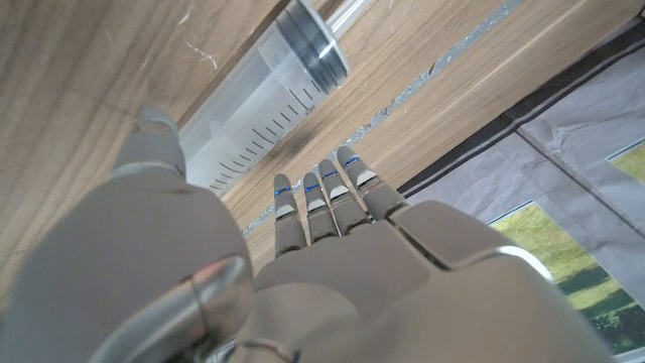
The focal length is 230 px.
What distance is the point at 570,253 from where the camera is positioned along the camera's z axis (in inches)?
12.87

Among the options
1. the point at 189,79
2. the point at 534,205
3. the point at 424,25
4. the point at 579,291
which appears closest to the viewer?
the point at 189,79

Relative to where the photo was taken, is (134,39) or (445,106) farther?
(445,106)

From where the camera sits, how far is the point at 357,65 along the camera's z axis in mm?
190

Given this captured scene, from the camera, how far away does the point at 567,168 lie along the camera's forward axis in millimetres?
357

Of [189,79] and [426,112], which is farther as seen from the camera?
[426,112]

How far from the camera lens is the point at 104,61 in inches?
4.59

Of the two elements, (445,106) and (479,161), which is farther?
(479,161)

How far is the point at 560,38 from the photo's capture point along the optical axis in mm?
311

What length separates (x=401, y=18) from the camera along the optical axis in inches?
6.92

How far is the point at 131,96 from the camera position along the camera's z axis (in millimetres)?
134

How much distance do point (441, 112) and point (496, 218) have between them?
209mm

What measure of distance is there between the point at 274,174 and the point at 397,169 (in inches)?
9.60

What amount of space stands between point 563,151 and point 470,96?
0.651ft

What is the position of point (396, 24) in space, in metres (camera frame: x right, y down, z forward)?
(0.062, -0.117, 0.177)

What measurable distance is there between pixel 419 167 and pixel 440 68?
0.230 m

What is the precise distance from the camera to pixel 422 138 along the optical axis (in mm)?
353

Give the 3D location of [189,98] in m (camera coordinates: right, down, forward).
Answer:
(-0.084, -0.054, 0.150)

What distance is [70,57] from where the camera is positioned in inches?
4.35

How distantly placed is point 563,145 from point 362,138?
357mm

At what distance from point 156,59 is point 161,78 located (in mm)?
10

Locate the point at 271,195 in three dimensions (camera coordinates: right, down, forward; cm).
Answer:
(-5.7, 1.0, 28.3)

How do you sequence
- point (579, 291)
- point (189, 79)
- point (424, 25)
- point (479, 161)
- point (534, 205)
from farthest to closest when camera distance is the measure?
1. point (479, 161)
2. point (534, 205)
3. point (579, 291)
4. point (424, 25)
5. point (189, 79)
